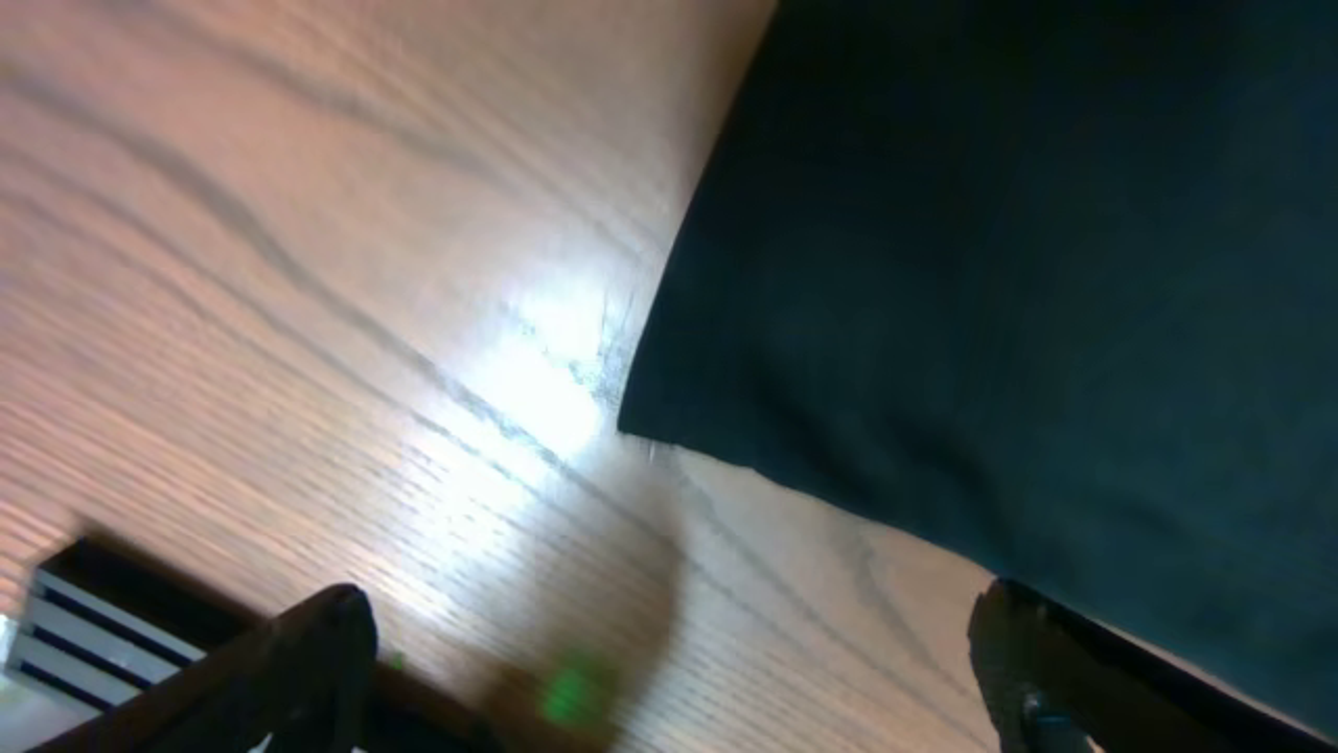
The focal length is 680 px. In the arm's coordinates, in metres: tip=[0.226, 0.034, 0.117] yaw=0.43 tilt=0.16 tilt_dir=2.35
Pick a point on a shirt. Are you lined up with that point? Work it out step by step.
Shirt: pixel (1004, 272)
Where the gripper would land: (695, 362)
Error right in the picture: about 0.092 m
Error up in the picture: about 0.031 m
Picture right, in the arm's axes = (cos(yaw), sin(yaw)) = (cos(0.43), sin(0.43)) = (0.909, 0.417)
Picture up, in the arm's axes = (-sin(yaw), cos(yaw)) = (-0.417, 0.909)
Move = error right * picture right + error up * picture up = 0.092 * (0.909, 0.417) + 0.031 * (-0.417, 0.909) = (0.071, 0.067) m
Target = tip + move = (0.226, 0.034) + (0.071, 0.067) = (0.297, 0.101) m
Length of the move = sqrt(0.071^2 + 0.067^2) = 0.098 m
Lined up (within 0.02 m)? 0.098 >= 0.02, so no
